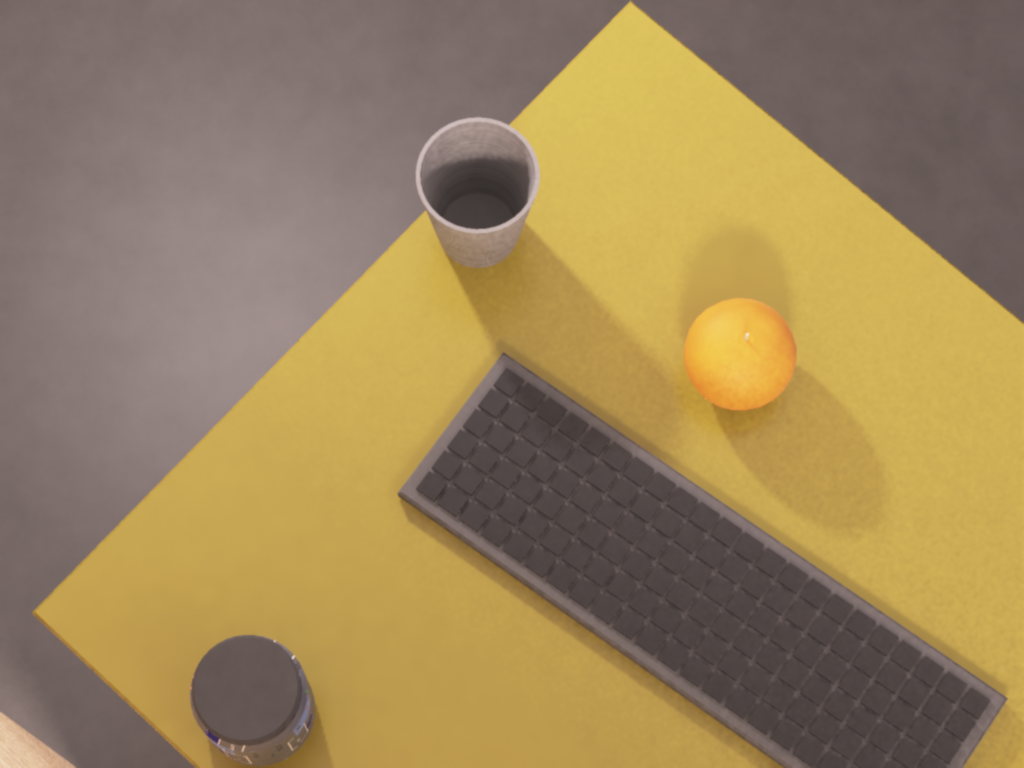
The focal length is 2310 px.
How far is it from the keyboard near 691,587 over to the cup near 477,188? Report lengths in m. No need to be exact.
=> 0.3 meters
Find the distance between the cup near 477,188 and the camera. Report lengths in m. No need to be exact.
=> 1.7 meters
Depth to the keyboard near 691,587, please. Report lengths in m. No need to be exact.
=> 1.6 meters
How do the point at 613,483 and the point at 48,303 compare, which is closer to the camera?
=> the point at 613,483
For the point at 625,263 and the point at 68,137, whose distance to the camera is larger?
=> the point at 68,137
Tell me which of the point at 617,566 and the point at 382,111 is more distant from the lens.
=> the point at 382,111
Estimate how far the point at 48,303 lies from the jar near 253,700 in the physical scene. Report lengths in m. No need to be exact.
=> 1.1 meters
Depth to the jar near 253,700, please. Report lengths in m. No need to be exact.
=> 1.5 meters
